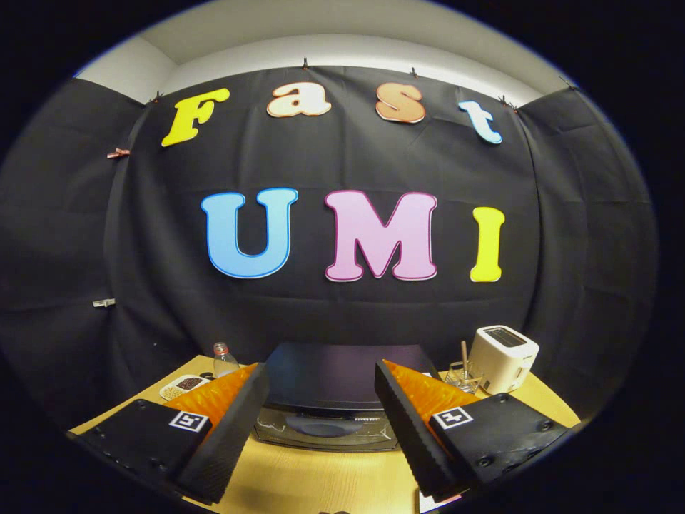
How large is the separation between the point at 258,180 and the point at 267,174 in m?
0.039

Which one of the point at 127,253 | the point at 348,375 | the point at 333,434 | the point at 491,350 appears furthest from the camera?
the point at 127,253

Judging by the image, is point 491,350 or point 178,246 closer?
point 491,350

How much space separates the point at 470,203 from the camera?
0.738 metres

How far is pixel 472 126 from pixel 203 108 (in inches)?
45.32

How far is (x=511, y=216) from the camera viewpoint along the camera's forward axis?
74.9cm

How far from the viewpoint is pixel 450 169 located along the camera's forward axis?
733 mm

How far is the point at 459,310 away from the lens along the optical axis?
74.0 centimetres

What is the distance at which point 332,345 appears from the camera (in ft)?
1.596

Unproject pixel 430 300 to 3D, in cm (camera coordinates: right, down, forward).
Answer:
(29.7, 16.2, 73.2)

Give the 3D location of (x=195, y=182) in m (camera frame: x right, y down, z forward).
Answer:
(-0.517, -0.316, 0.679)

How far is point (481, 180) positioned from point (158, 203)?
123.8cm

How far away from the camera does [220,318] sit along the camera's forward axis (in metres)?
0.696

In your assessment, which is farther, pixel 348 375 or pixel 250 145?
pixel 250 145

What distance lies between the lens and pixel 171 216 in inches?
26.62

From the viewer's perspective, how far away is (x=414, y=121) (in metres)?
0.728

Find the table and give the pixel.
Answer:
[318, 479]

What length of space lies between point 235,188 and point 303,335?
23.77 inches
